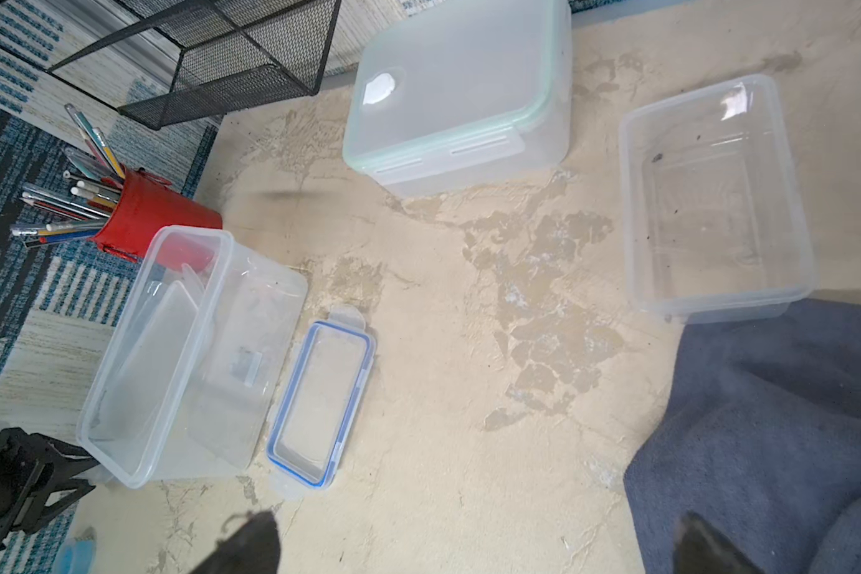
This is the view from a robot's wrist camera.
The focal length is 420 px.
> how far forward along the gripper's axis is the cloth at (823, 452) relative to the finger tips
Measured along the approach axis, the fingertips are short of the cloth at (823, 452) by 6.3 cm.
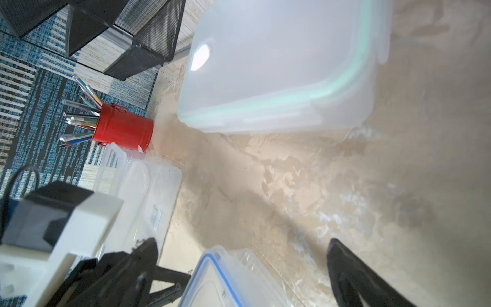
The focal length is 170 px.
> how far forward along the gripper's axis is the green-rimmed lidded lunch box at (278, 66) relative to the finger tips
Measured along the approach axis, the fingertips are short of the green-rimmed lidded lunch box at (278, 66) by 6.3 cm.
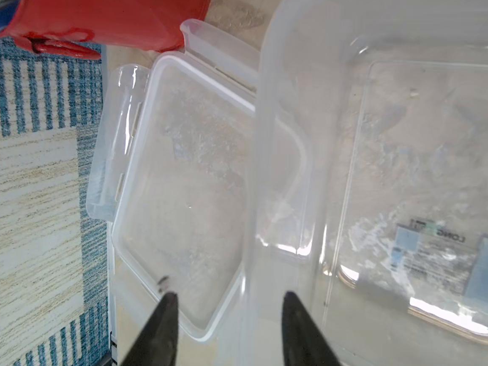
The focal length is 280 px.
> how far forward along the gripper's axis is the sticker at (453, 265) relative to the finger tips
Measured along the approach axis, the fingertips are short of the sticker at (453, 265) by 3.7 cm.
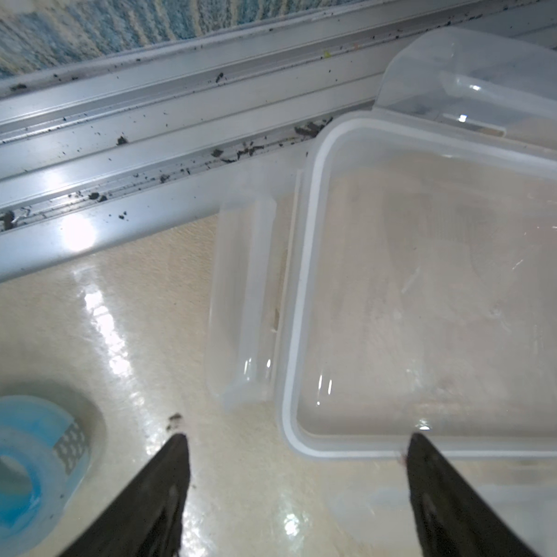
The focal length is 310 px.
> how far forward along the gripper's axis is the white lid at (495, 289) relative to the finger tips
Measured along the approach axis, the fingertips are short of the white lid at (495, 289) by 6.6 cm.
